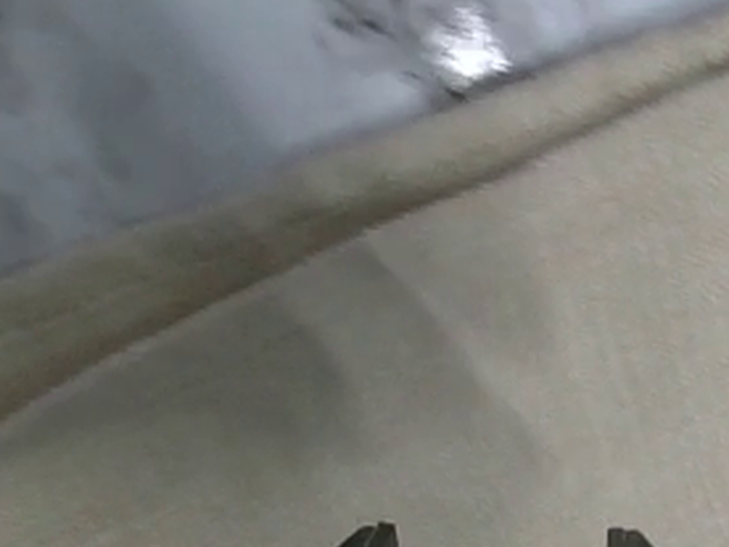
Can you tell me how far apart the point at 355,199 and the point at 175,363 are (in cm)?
3.5

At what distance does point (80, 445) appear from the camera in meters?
0.155

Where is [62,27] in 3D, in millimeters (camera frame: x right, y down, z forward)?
(-34, -28, 133)

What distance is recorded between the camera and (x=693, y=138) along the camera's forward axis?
15.5 cm

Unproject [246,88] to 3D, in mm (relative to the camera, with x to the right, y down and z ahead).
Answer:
(-14, -23, 140)

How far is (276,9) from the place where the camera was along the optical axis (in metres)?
0.137

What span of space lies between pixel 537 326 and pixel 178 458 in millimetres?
59

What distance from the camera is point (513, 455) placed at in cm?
17.3

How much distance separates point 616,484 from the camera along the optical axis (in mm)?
181

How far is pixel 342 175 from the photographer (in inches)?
5.79

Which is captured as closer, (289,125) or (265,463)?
(289,125)

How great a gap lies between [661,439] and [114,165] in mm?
102

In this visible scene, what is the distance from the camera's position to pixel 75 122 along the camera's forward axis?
5.41 inches

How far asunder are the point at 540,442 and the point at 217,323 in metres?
0.059

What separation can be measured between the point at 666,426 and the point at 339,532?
2.39 inches

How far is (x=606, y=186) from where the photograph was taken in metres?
0.155

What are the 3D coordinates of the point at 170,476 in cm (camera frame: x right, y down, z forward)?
(-2.9, 3.1, 16.0)

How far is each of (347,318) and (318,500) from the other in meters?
0.033

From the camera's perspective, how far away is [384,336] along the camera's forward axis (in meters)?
0.158
